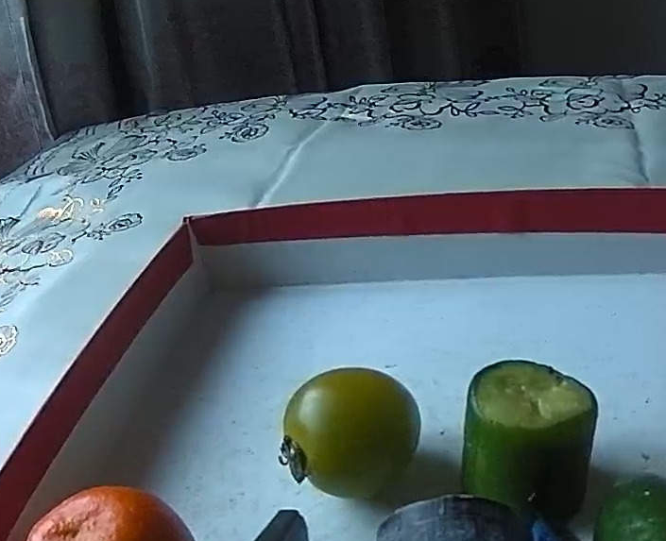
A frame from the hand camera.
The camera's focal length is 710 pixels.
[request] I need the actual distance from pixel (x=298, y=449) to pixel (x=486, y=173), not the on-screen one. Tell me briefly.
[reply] The distance of pixel (x=298, y=449) from pixel (x=486, y=173) is about 22.8 cm.
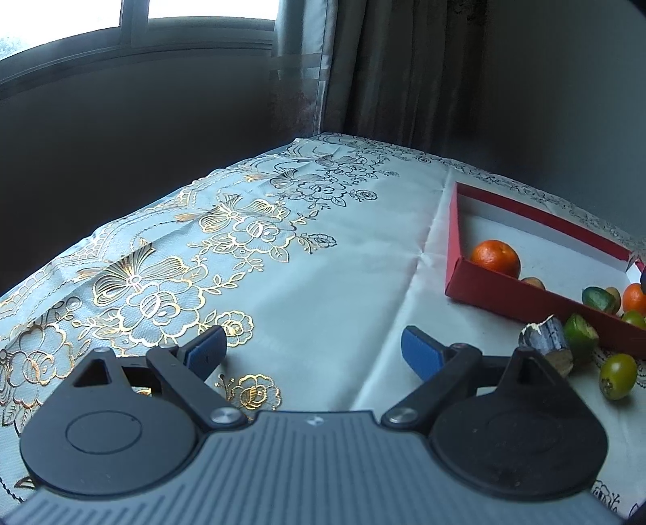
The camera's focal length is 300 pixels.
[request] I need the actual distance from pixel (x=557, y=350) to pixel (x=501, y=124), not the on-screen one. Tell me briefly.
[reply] The distance of pixel (x=557, y=350) from pixel (x=501, y=124) is about 124.4 cm.
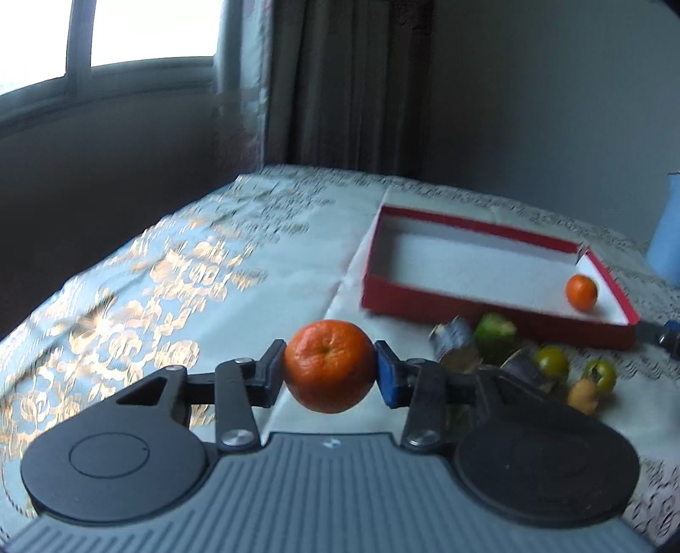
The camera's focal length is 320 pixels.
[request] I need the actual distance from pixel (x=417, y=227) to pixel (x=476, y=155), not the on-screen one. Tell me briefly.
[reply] The distance of pixel (x=417, y=227) from pixel (x=476, y=155) is about 98.8 cm.
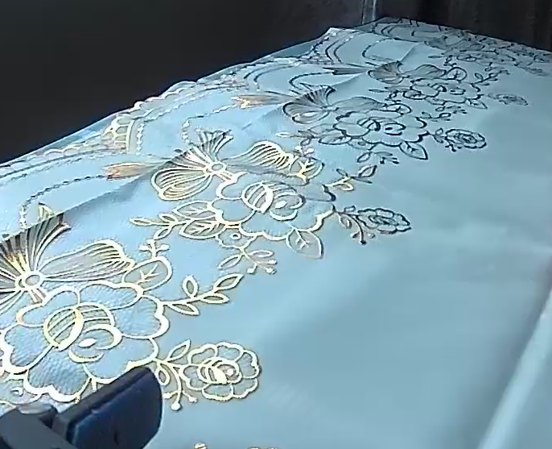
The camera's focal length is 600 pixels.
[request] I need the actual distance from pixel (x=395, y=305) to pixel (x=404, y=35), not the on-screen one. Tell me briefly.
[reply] The distance of pixel (x=395, y=305) from pixel (x=404, y=35) is about 46.4 cm.
